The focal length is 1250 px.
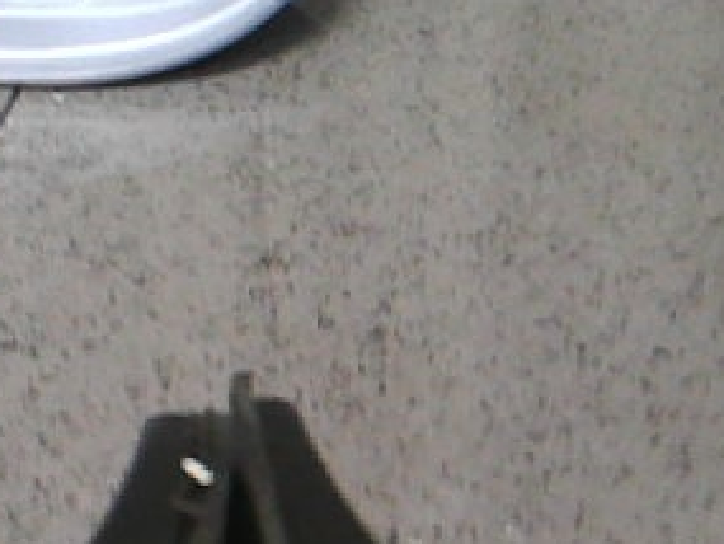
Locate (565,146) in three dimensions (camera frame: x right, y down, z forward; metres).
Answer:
(0.053, -0.033, 0.336)

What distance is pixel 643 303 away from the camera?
28.0 cm

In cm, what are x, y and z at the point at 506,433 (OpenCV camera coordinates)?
(2.7, 3.0, 24.6)

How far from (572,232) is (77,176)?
0.13 meters

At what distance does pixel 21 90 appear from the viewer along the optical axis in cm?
36.9

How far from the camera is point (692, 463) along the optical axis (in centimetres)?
24.0

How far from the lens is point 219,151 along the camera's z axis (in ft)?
1.10

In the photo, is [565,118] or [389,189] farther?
[565,118]

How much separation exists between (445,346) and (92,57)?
157mm

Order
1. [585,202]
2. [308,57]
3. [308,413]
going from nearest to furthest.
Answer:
[308,413] < [585,202] < [308,57]

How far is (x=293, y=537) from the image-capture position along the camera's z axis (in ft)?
0.30

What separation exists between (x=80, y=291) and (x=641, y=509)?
12.9 cm

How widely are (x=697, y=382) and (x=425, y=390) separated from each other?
0.172 ft

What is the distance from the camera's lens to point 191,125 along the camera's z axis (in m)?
0.35

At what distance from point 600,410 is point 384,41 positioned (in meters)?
0.18

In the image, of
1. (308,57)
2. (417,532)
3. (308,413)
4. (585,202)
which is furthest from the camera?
(308,57)

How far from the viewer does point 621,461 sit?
24.1 cm

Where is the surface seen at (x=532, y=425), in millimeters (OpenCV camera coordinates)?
(32, 29, 248)

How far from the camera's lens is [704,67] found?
0.37 meters

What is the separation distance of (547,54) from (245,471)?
0.987ft

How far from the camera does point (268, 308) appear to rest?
0.912ft

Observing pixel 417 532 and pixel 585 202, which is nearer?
pixel 417 532

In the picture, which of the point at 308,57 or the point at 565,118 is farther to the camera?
the point at 308,57
